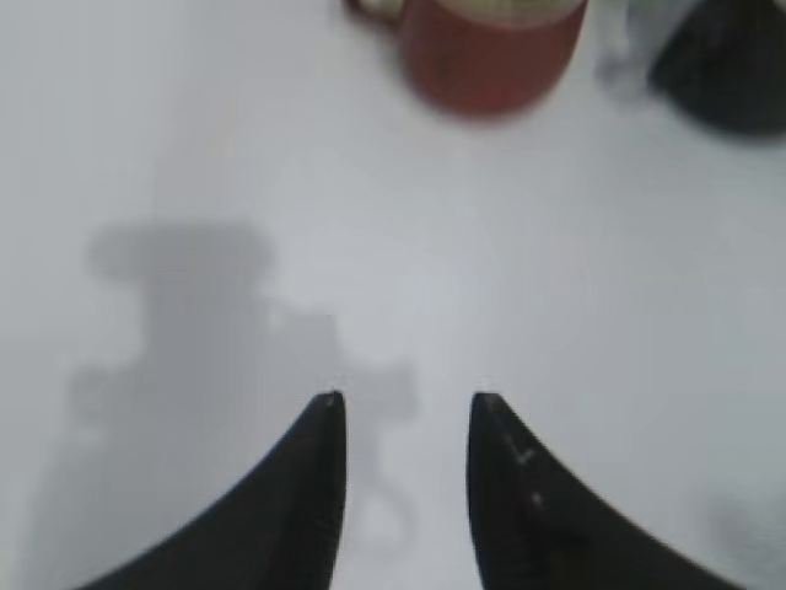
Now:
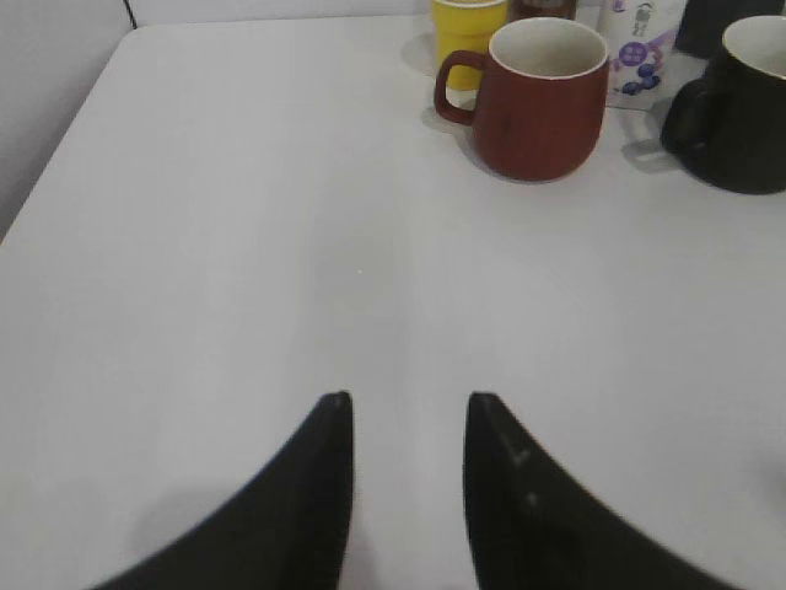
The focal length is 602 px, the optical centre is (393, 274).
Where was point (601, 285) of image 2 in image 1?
[552, 294]
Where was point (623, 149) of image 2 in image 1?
[595, 72]
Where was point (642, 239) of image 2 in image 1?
[607, 221]
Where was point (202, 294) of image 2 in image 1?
[40, 318]
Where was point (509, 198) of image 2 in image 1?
[446, 155]
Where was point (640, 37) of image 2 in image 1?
out of view
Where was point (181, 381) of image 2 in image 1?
[26, 456]
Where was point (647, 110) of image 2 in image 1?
[631, 3]
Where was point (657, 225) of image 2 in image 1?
[626, 199]
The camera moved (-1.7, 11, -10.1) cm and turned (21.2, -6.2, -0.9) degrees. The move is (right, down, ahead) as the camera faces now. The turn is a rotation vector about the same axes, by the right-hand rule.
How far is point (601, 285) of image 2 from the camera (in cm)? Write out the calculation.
Same point in image 1: (552, 294)
Lens distortion: small
Corrected for the turn = (552, 294) rotated by (-21.2, 6.2, 0.9) degrees = (640, 540)
Disparity in y = 540 − 285 = 255 px
Pixels from centre = 540 − 274 = 266 px
Depth = (focal length × move down − pixels from centre × move ahead) / disparity = (602 × 11 − 266 × (-10.1)) / 255 = (6622 − (-2686.6)) / 255 = 9308.6 / 255 = 36.5 cm
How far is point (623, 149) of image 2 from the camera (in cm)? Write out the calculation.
Same point in image 1: (595, 72)
Lens distortion: small
Corrected for the turn = (595, 72) rotated by (-21.2, 6.2, 0.9) degrees = (660, 302)
Disparity in y = 302 − 149 = 153 px
Pixels from centre = 302 − 274 = 28 px
Depth = (focal length × move down − pixels from centre × move ahead) / disparity = (602 × 11 − 28 × (-10.1)) / 153 = (6622 − (-282.8)) / 153 = 6904.8 / 153 = 45.1 cm
